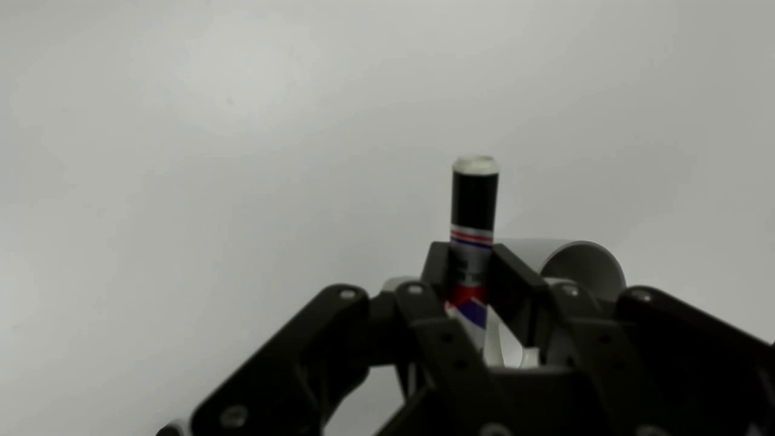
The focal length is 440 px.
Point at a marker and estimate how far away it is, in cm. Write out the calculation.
Location: (474, 168)
Edge pixels: (451, 252), (490, 254)
Apparent size = sqrt((490 - 451)^2 + (254 - 252)^2) = 39 px
Physical size ≈ 1.4 cm
Depth = focal length * physical size / apparent size = 440 * 1.4 / 39 = 15.8 cm
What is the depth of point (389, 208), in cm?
40.4
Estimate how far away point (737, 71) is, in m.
0.535
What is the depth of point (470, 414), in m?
0.074
